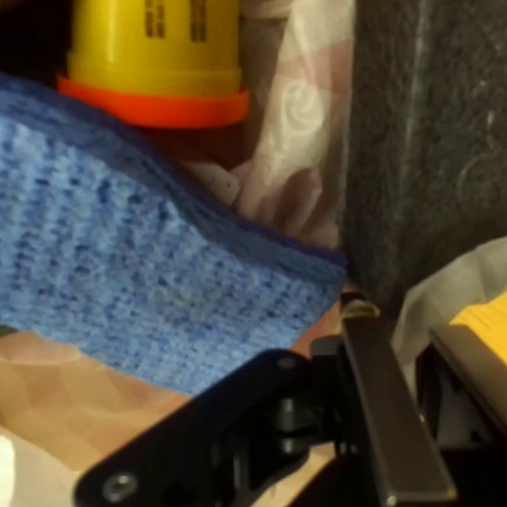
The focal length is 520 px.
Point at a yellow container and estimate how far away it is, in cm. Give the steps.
Position in the image: (155, 48)
Edges: (67, 64), (239, 64)
Size in pixels = 239 − 67 = 172 px
Physical size ≈ 4.2 cm
Depth = focal length × physical size ÷ size in pixels = 520 × 4.2 ÷ 172 = 12.7 cm
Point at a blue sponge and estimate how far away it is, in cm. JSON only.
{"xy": [100, 232], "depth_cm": 12.0}
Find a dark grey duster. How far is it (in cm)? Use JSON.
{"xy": [458, 134], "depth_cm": 12.2}
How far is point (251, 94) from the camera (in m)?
0.15
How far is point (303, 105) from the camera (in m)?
0.14
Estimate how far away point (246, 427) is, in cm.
9.7
